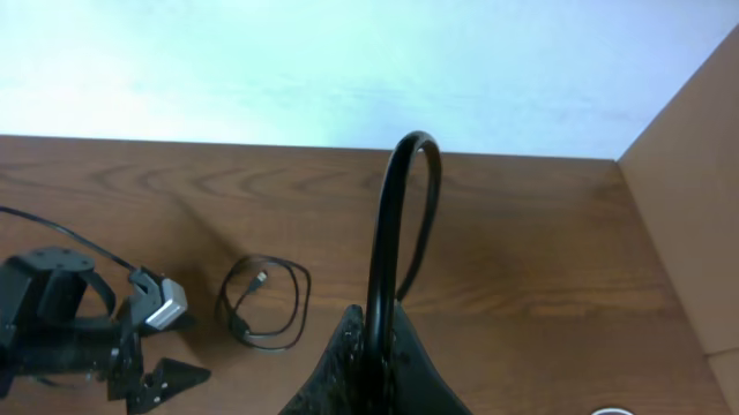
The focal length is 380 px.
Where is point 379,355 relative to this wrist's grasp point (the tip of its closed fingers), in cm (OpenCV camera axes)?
(0.3, -0.5, -2.0)

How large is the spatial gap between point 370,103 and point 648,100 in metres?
0.515

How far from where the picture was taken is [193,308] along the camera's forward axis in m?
0.606

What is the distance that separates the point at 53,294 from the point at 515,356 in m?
0.604

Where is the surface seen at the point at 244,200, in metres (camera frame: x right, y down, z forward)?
(-0.236, -0.011, 0.725)

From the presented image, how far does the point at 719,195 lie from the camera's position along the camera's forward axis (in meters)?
0.587

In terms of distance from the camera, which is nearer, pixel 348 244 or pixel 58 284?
pixel 58 284

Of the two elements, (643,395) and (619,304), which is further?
(619,304)

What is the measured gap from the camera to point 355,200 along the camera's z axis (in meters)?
0.736

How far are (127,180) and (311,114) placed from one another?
39.0cm

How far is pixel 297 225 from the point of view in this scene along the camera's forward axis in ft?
2.295

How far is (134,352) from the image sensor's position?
0.412 metres

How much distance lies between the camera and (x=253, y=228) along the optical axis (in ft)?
2.267

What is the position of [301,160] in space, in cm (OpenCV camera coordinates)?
(-13.4, -9.4, 78.4)

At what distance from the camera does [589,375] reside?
575 mm

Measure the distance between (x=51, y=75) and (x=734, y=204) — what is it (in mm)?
1142

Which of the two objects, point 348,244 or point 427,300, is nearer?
point 427,300

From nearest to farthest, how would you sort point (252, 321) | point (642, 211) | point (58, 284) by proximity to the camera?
1. point (58, 284)
2. point (252, 321)
3. point (642, 211)

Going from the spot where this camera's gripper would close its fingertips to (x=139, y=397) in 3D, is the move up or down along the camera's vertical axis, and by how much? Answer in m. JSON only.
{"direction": "down", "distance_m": 0.179}

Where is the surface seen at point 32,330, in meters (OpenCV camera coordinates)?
(-0.321, 0.120, 0.357)

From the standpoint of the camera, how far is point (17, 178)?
2.397 ft

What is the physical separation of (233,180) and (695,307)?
85.7cm

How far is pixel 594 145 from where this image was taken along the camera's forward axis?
0.784 metres

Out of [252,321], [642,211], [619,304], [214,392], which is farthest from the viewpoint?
[642,211]

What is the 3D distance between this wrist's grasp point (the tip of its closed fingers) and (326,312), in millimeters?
539

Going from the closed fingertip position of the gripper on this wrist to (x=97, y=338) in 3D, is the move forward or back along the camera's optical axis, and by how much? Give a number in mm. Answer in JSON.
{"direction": "forward", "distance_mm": 305}

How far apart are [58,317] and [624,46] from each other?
0.843 m
